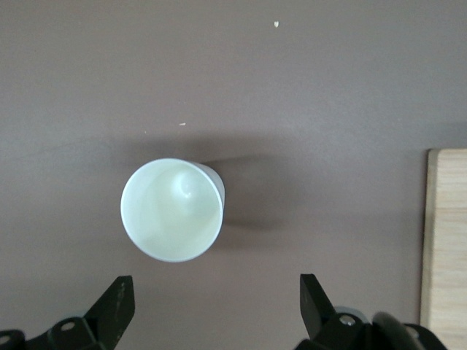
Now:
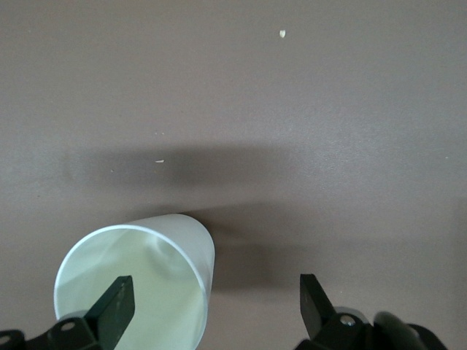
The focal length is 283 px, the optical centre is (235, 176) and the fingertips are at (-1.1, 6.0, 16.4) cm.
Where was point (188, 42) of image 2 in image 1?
[203, 31]
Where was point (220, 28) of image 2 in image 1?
[228, 20]
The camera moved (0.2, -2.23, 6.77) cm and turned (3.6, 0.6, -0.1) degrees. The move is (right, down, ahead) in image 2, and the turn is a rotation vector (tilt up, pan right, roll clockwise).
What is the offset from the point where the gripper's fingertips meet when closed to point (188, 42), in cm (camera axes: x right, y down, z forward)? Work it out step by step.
Match in image 1: (203, 31)
Lens distortion: small, but the shift is too small to rely on once the turn is undone
Depth ≈ 20.4 cm
Right of the camera = (x - centre x) * depth / focal length = (188 - 235) * 20.4 / 283 = -3.4 cm
Down from the camera = (y - centre y) * depth / focal length = (42 - 176) * 20.4 / 283 = -9.7 cm
Offset = (right, down, depth) - fingertips = (-3.4, -9.7, 20.4) - (-1.1, 6.0, 16.4) = (-2.3, -15.7, 4.0) cm
Between the fingers? no
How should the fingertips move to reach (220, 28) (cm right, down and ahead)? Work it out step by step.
Match in image 1: (228, 20)
Lens distortion: small
Without the rotation = (228, 20) rotated by (-3.6, -0.6, 0.1) degrees = (226, 42)
Shift in y = 42 - 28 = 14 px
Pixels from centre = 42 - 176 = -134 px
Depth = (focal length * move down - pixels from centre * move ahead) / shift = (283 * (-2.23) - (-134) * 6.77) / 14 = (-631.09 - (-907.18)) / 14 = 276.09 / 14 = 19.7 cm
Right of the camera = (x - centre x) * depth / focal length = (220 - 235) * 19.7 / 283 = -1.0 cm
Down from the camera = (y - centre y) * depth / focal length = (28 - 176) * 19.7 / 283 = -10.3 cm
Offset = (right, down, depth) - fingertips = (-1.0, -10.3, 19.7) - (-1.1, 6.0, 16.4) = (0.1, -16.3, 3.3) cm
Between the fingers? no
